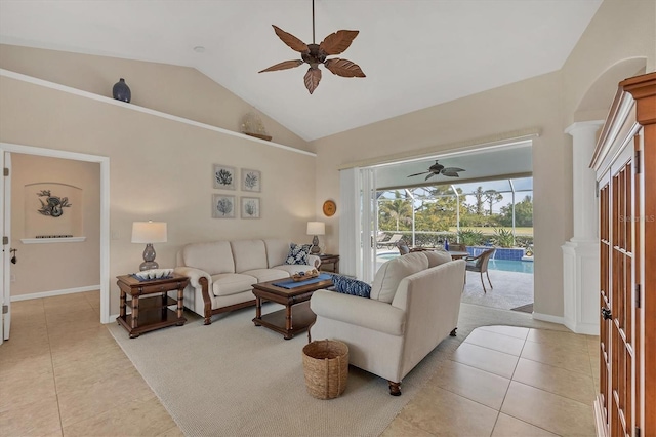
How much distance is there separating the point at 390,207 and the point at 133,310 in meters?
8.71

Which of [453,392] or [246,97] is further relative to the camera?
[246,97]

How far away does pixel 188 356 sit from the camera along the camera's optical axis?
279 centimetres

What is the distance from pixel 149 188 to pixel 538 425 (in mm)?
4759

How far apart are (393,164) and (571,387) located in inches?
158

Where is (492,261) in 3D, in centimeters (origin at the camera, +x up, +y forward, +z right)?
(-137, 955, 528)

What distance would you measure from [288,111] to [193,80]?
1.67 meters

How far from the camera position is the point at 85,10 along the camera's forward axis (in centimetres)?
318

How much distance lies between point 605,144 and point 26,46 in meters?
5.42

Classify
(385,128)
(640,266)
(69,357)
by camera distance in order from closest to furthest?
(640,266) < (69,357) < (385,128)

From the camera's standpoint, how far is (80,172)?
17.3 ft

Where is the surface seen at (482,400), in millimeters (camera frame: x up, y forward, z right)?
(-1294, 2115, 1097)

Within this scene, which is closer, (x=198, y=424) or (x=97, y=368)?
(x=198, y=424)

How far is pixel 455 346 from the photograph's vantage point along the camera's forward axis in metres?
2.99

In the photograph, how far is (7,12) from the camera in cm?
302

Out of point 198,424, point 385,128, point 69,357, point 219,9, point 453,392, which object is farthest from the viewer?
point 385,128

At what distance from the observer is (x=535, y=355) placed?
9.16 ft

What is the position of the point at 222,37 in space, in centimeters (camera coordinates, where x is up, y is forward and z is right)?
(247, 405, -143)

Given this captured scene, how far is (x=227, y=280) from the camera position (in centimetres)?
387

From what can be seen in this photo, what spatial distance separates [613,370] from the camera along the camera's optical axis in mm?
1304

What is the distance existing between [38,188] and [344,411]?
596cm

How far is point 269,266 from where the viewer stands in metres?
5.08

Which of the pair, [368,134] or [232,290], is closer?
[232,290]
